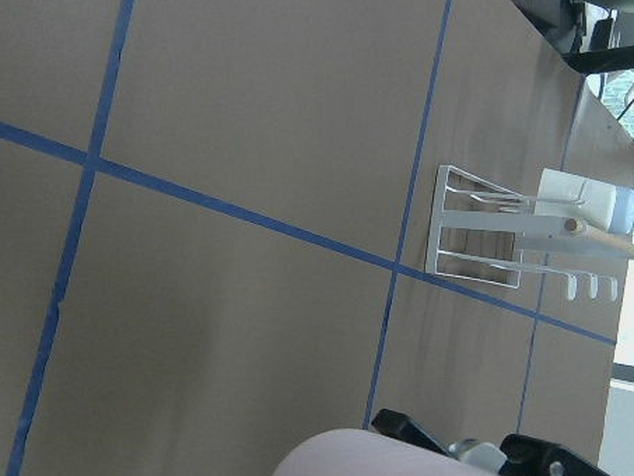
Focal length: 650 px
Query: How far back from the lens is pixel (546,242)?
Result: 0.920 metres
Query: Can you see whether pixel (405,298) or pixel (491,396) is farther from the camera?
Result: pixel (491,396)
Query: Distance from camera to pixel (382,268): does it exceed 0.3 metres? Write 1 for yes and 0 for no.
Result: 1
Query: Distance from pixel (405,298) to pixel (216,331)?
Result: 0.284 metres
Query: Estimate the true distance between pixel (491,396) and pixel (86,14).
Result: 0.751 metres
